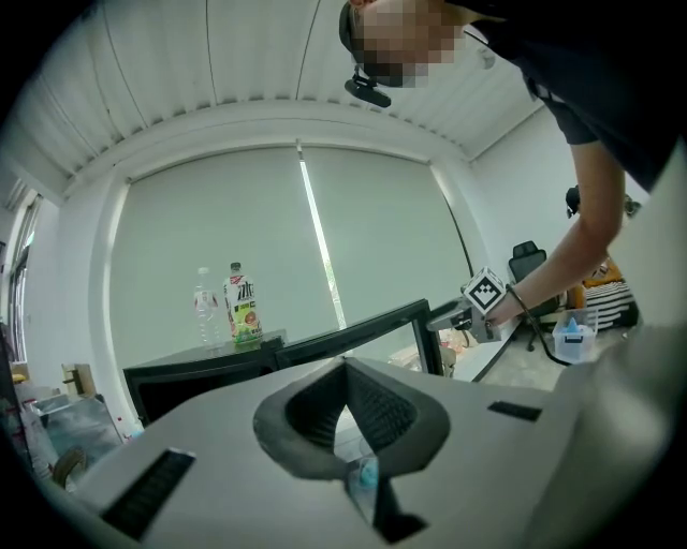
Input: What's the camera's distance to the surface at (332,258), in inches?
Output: I'd say 44.6 inches.
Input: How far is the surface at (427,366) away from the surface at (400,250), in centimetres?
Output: My estimate is 110.0 centimetres.
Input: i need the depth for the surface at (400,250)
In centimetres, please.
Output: It's about 132.6 centimetres away.
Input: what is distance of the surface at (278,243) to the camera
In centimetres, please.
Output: Approximately 104.4 centimetres.
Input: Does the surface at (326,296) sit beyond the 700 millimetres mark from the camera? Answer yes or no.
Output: yes
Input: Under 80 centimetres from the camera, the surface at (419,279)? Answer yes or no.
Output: no
